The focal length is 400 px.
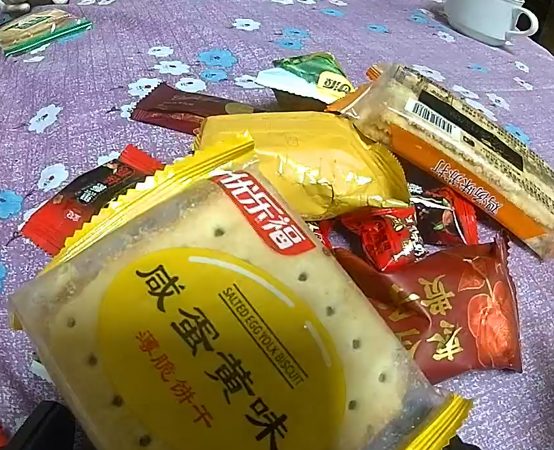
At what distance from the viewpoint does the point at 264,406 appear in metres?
0.07

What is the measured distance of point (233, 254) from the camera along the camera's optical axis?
0.288 ft

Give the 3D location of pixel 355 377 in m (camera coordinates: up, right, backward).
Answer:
(-0.032, 0.017, -0.079)

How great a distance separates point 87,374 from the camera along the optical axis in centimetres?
7.0

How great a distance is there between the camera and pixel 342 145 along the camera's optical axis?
0.458 ft

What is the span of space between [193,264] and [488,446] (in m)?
0.11

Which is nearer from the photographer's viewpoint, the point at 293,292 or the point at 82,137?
the point at 293,292

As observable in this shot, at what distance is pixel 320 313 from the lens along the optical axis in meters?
0.09

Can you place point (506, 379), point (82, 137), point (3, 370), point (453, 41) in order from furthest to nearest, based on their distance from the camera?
point (453, 41), point (82, 137), point (506, 379), point (3, 370)

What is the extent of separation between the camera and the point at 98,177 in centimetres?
14.8

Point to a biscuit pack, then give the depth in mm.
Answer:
[220,357], 76 mm

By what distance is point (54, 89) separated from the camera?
0.22 metres

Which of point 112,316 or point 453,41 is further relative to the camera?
point 453,41

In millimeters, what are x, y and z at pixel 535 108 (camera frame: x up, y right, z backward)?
(103, 211, -269)

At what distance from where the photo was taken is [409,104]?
16.2 centimetres

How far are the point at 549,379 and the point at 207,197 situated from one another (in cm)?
13.9

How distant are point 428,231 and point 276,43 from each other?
19.6cm

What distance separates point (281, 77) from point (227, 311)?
0.449ft
